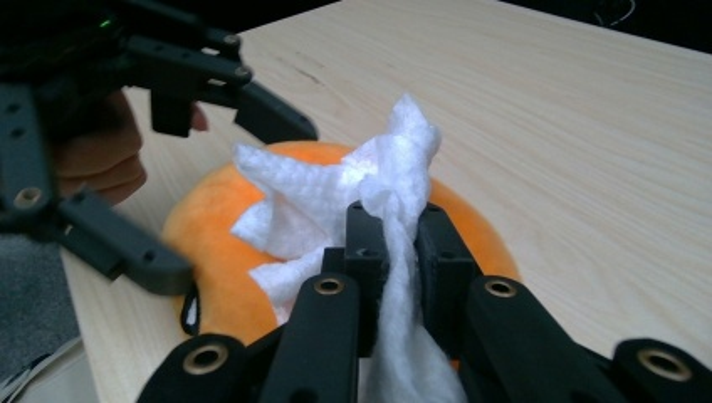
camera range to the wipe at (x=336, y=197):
11.0 centimeters
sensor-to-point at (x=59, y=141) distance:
15.0 centimeters
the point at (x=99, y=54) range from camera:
14.4 centimeters
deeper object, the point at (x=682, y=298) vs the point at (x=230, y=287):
The point at (x=682, y=298)
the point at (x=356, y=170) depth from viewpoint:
11.8 centimeters
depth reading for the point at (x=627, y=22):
154.3 centimeters
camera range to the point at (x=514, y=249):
22.6 centimeters
